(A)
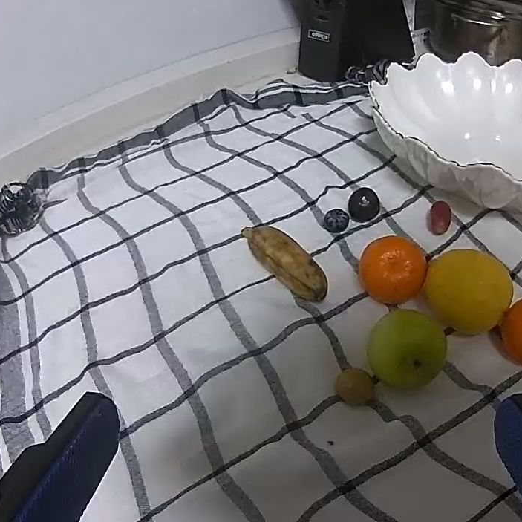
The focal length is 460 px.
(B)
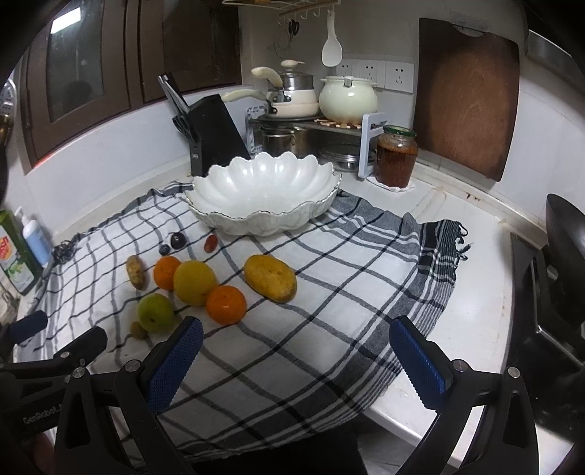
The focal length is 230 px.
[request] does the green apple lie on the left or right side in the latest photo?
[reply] left
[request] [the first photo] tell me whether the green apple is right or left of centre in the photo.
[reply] right
